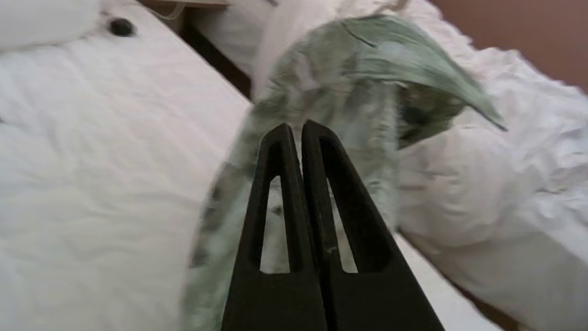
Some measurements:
Query: What's the z-distance of pixel (119, 42) from the camera? Report lengths in cm.
Result: 97.5 cm
Query: What's the z-distance of pixel (555, 41) from the camera? Report lengths in cm.
Result: 244.6 cm
Query: What's the z-distance of pixel (491, 201) from the camera? Report lengths in cm.
Result: 107.7 cm
Query: What's the z-distance of pixel (519, 145) from the camera? Report lengths in cm.
Result: 111.7 cm
Query: What's the z-distance of pixel (256, 33) from the camera? Report lengths in cm.
Result: 163.8 cm
Query: What's the z-distance of pixel (493, 202) from the camera? Report lengths in cm.
Result: 107.7 cm
Query: what is distance of pixel (160, 312) to the camera
Report lengths in cm.
Result: 49.4 cm
